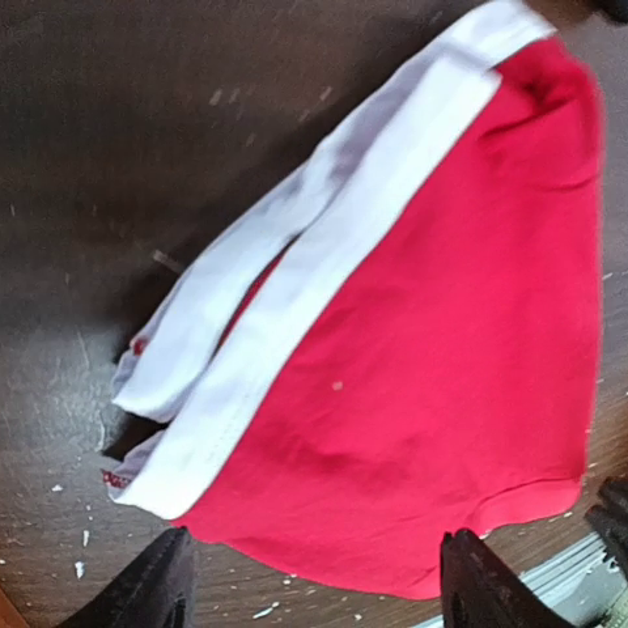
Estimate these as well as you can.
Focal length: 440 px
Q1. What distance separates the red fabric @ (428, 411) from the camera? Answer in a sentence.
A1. The camera is separated from the red fabric by 6.3 inches.

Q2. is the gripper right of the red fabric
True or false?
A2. False

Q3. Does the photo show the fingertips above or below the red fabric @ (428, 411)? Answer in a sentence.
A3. The fingertips appear below the red fabric @ (428, 411) in the photo.

